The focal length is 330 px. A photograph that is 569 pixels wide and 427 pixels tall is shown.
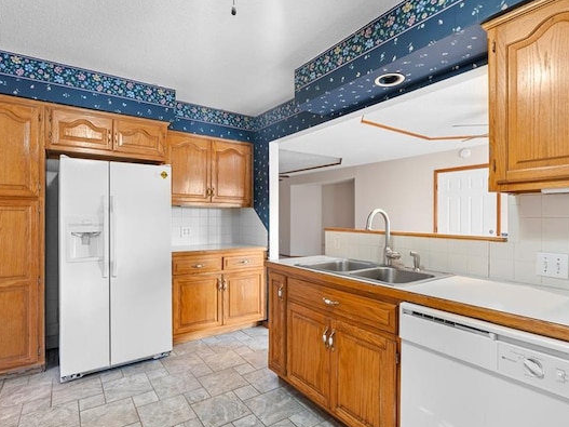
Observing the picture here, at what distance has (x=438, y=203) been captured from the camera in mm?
4897

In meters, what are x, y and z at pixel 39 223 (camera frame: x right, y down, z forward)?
(-1.86, 0.07, 2.41)

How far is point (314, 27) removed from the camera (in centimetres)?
207

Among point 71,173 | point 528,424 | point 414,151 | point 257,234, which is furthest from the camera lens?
point 414,151

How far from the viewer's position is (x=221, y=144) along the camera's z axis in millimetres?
3625

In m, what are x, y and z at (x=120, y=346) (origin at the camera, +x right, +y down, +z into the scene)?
(-1.31, 1.06, 2.54)

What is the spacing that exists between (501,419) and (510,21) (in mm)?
1596

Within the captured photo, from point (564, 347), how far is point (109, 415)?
2300mm

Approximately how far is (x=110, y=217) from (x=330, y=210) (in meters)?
5.38

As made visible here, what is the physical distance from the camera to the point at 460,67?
1.90 metres

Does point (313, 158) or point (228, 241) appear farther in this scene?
point (313, 158)

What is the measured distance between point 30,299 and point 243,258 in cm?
184

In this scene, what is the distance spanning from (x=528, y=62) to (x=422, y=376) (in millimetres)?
1395

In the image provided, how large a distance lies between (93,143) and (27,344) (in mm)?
1617

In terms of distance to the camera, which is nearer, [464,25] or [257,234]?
[464,25]

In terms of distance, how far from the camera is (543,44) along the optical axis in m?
1.36

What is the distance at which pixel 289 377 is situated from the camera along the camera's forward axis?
2.22 meters

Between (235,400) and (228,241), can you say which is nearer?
(235,400)

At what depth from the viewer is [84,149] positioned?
2.61 meters

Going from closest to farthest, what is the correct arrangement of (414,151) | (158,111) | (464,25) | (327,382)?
(464,25), (327,382), (158,111), (414,151)

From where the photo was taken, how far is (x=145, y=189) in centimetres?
267

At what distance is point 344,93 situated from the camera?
232cm

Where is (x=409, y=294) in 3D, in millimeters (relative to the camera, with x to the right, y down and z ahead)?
(561, 365, 1491)
